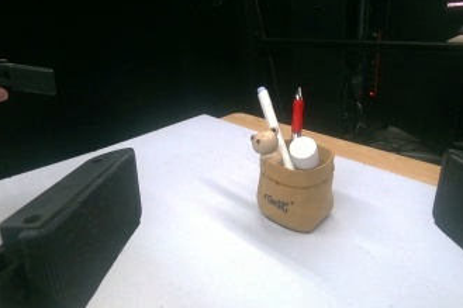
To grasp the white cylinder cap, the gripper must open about 2.4 centimeters.
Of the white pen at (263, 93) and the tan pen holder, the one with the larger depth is the white pen.
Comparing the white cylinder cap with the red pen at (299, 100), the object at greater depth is the red pen.
